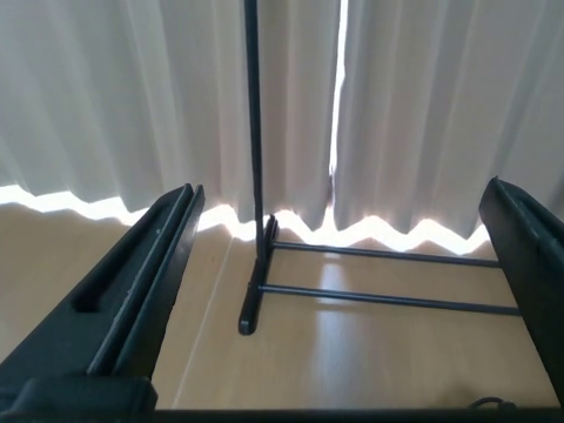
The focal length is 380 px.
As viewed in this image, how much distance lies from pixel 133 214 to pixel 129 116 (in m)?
0.322

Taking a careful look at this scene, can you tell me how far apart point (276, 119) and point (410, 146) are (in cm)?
35.1

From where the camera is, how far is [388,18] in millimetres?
806

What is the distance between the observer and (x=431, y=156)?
0.981 metres

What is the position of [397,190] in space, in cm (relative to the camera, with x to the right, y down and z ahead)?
(32.3, -5.9, 105.7)

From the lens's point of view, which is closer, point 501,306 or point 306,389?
point 306,389

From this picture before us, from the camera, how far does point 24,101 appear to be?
107.7 centimetres

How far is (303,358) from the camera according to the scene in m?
0.860

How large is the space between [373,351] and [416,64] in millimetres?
658

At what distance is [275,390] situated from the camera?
813 millimetres

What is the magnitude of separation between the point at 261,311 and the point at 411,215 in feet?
1.644

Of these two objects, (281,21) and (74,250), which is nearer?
(281,21)

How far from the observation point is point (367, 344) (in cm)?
88.0

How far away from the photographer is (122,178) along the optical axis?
117.2 centimetres

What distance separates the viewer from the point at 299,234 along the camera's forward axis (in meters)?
1.165

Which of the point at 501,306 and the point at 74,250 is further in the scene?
the point at 74,250

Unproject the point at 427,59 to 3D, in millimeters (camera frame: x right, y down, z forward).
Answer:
(320, -337, 829)

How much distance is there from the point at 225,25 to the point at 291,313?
2.234 feet

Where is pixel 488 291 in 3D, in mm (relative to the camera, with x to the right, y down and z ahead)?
(539, 210, 971)

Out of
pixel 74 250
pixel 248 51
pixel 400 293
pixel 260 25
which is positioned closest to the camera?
pixel 248 51

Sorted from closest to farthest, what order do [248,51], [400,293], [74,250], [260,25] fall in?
[248,51], [260,25], [400,293], [74,250]

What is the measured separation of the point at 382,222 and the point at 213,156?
52.8 centimetres

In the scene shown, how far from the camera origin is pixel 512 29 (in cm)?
76.9
